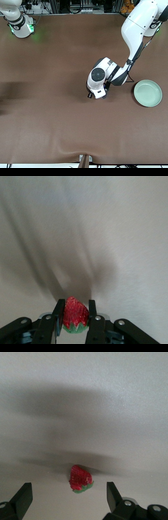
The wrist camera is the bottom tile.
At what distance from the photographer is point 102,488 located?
0.20 metres

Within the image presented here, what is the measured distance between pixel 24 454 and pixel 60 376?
11.7cm

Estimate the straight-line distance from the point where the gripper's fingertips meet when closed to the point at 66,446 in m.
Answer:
0.05

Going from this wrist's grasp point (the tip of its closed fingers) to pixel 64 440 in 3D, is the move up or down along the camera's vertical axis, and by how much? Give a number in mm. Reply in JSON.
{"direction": "up", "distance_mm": 54}

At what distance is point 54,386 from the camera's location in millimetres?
162

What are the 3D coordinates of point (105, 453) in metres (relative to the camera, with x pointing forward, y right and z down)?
(0.187, 0.029, 0.025)

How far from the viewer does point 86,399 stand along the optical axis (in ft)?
0.55

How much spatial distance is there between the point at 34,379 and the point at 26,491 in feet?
0.42

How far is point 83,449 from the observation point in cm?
18.5

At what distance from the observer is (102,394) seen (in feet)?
0.54

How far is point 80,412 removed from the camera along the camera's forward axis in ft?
0.56

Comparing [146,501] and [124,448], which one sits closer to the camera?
[124,448]

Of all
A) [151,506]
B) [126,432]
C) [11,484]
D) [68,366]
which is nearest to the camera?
[151,506]

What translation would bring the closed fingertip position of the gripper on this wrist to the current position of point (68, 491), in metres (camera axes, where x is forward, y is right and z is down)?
(0.043, -0.007, 0.025)

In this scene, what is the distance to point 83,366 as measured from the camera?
0.16 m

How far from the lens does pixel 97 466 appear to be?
0.633 feet

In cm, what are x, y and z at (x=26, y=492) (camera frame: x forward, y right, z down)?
(13.3, -5.8, 5.7)

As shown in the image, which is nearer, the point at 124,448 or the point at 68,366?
the point at 68,366

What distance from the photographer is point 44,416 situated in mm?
173

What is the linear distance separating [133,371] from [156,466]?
0.426ft

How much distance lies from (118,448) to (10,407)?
0.15 metres

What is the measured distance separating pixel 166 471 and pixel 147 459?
0.03 meters

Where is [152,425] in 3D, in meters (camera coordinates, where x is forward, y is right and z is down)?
(0.174, 0.087, -0.014)

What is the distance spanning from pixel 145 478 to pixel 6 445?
0.20 meters

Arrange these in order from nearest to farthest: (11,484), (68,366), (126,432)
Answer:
(68,366) → (126,432) → (11,484)

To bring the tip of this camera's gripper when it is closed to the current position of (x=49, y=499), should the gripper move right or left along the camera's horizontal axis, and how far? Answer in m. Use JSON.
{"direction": "left", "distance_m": 0.037}

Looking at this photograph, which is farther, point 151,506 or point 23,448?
point 23,448
